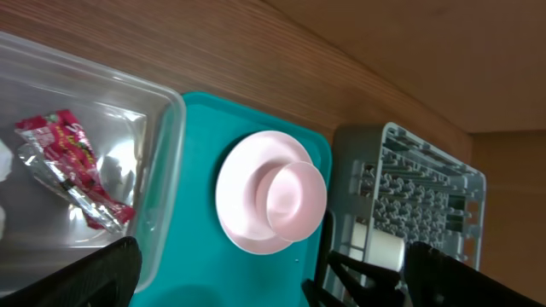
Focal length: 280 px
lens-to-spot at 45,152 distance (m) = 0.25
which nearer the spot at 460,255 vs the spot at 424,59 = spot at 424,59
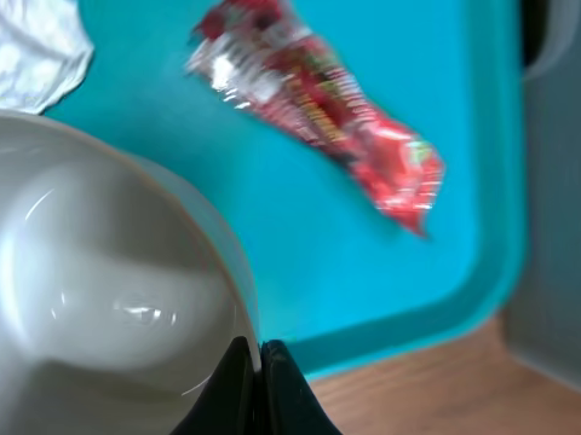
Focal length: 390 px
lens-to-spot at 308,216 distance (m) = 0.19
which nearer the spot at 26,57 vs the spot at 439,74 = spot at 26,57
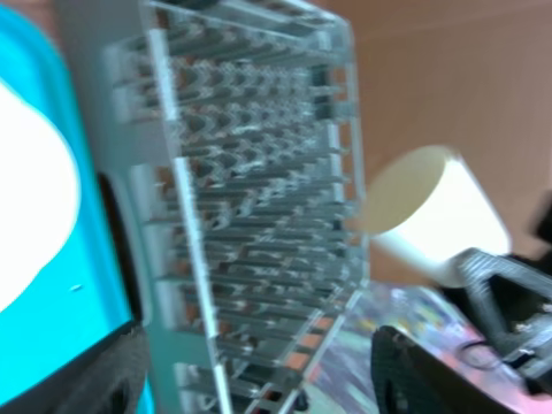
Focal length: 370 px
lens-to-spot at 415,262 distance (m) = 0.26
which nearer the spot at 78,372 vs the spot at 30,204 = spot at 78,372
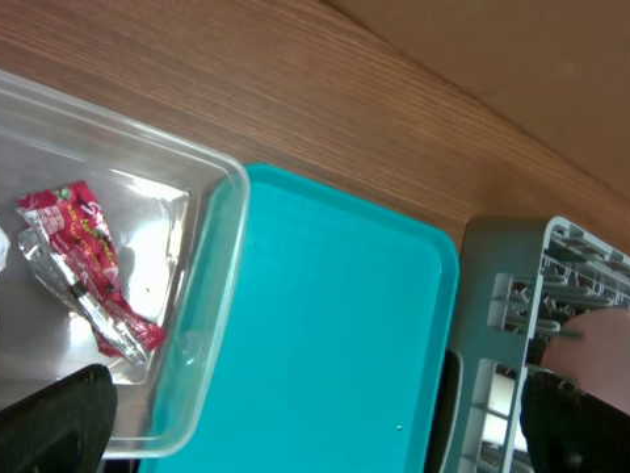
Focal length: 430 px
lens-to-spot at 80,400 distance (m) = 0.08
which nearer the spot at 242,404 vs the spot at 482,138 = spot at 242,404
